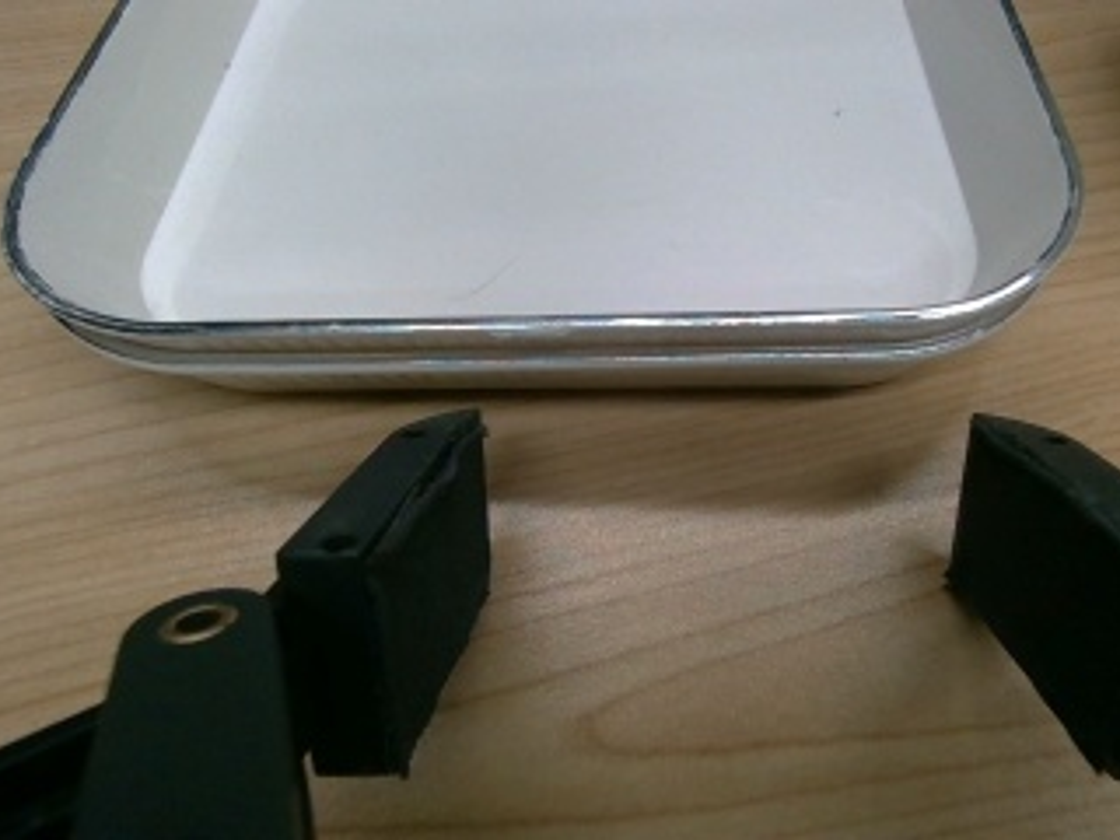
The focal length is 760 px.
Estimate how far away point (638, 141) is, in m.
0.142
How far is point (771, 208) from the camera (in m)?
0.133
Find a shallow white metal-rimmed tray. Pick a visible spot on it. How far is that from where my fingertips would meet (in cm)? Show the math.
Where the fingertips would meet: at (716, 471), depth ≈ 11.4 cm
Shallow white metal-rimmed tray: at (421, 194), depth ≈ 13.6 cm
Forward = object depth - fingertip depth = 13.6 - 11.4 = 2.2 cm
Right of the fingertips ≈ -5.1 cm
Down from the fingertips ≈ -4.8 cm
Total distance = √(forward² + right² + down²) = √(2.2² + (-5.1)² + (-4.8)²) = 7.3 cm
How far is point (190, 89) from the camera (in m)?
0.143
